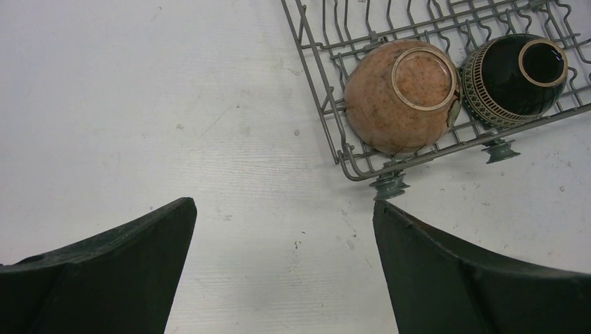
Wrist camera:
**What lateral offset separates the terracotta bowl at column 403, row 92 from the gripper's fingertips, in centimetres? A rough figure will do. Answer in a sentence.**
The TCP must translate sideways to align with the terracotta bowl at column 403, row 92, by 11 cm to the right.

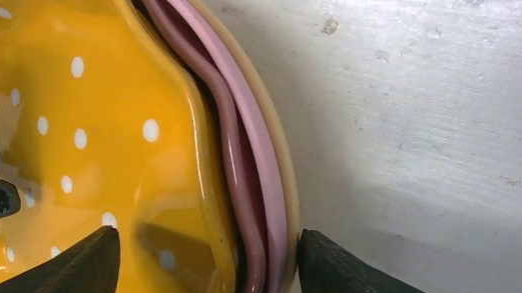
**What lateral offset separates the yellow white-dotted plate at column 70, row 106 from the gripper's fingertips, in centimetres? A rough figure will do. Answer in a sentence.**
The TCP must translate sideways to align with the yellow white-dotted plate at column 70, row 106, by 5 cm to the left.

